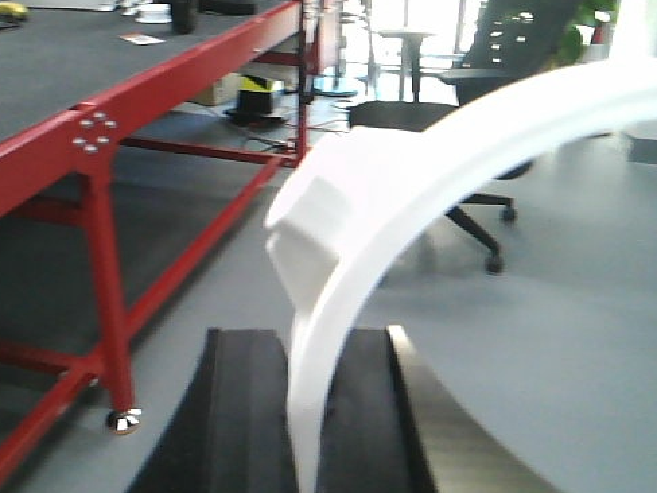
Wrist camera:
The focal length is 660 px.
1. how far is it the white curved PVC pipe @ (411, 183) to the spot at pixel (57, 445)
Close to 1.64 m.
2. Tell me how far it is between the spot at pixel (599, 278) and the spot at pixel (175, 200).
Roughly 1.55 m.
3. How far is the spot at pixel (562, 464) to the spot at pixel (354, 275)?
Roughly 1.58 m.
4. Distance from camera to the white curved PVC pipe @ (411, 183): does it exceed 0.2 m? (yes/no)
No
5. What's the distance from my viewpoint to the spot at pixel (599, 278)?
It's roughly 2.15 m from the lens.
